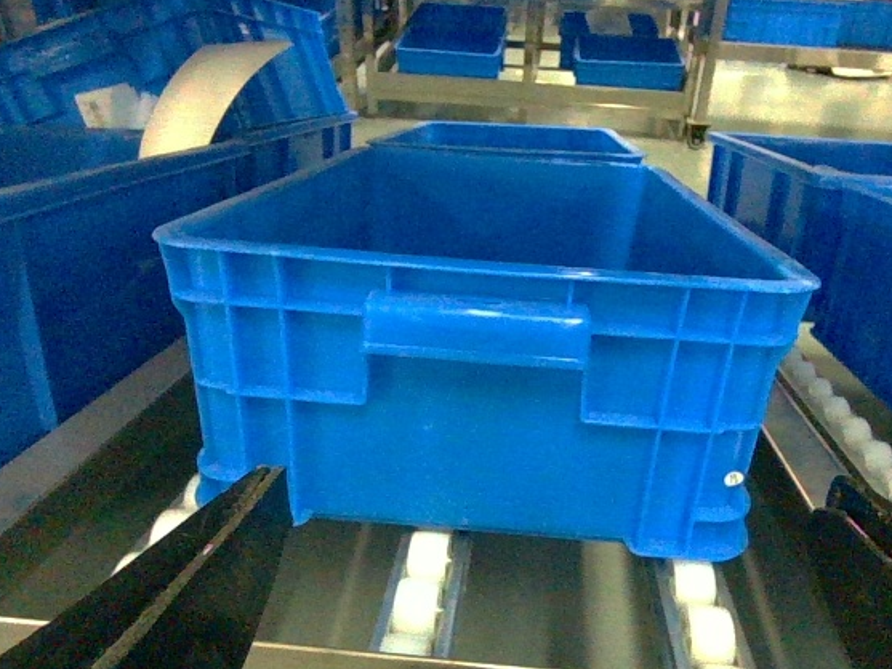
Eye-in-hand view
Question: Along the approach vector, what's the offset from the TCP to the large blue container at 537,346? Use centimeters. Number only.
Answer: 17.6

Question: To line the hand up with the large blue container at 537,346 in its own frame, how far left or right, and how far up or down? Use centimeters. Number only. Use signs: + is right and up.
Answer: 1.0, -8.8

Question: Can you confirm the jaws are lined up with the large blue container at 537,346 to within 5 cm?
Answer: no

